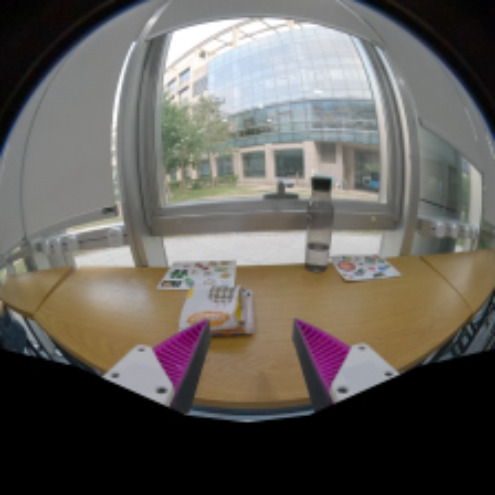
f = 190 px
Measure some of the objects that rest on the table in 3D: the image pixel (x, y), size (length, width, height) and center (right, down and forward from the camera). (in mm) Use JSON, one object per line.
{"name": "white snack bag", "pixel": [228, 310], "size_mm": [140, 110, 44], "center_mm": [-59, 127, 361]}

